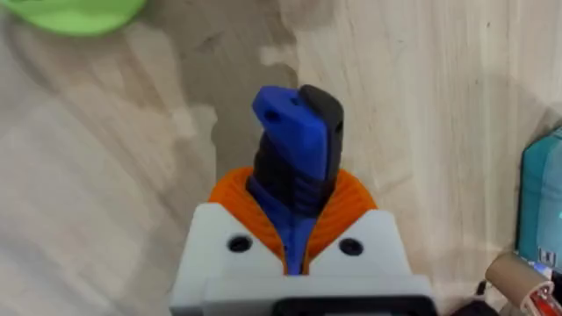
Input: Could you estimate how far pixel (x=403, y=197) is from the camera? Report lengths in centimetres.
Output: Roughly 36.3 cm
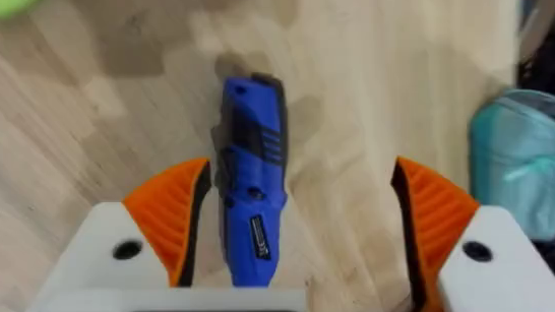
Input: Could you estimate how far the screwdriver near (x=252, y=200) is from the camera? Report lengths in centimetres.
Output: Roughly 28.9 cm
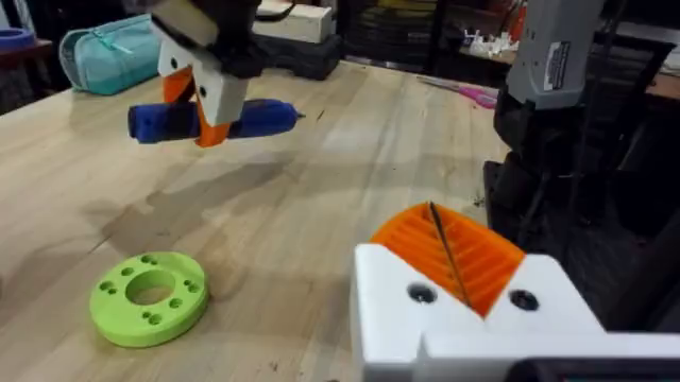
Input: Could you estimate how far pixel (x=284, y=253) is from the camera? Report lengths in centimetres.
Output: Roughly 39.5 cm
